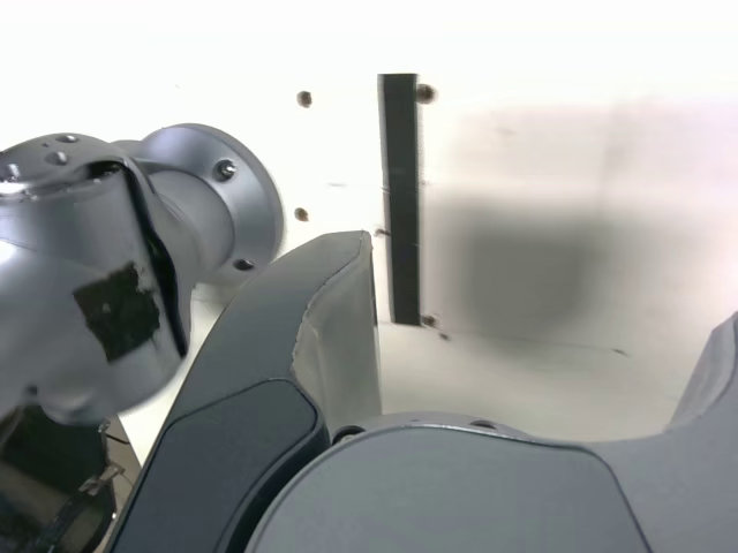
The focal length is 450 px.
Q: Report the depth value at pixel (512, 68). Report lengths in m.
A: 0.205 m
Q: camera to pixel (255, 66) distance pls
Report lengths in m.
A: 0.236 m
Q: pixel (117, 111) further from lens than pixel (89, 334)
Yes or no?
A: yes
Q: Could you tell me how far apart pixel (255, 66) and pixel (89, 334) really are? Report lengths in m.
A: 0.156 m
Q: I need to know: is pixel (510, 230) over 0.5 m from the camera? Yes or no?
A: no
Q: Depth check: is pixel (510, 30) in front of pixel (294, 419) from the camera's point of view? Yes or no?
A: no
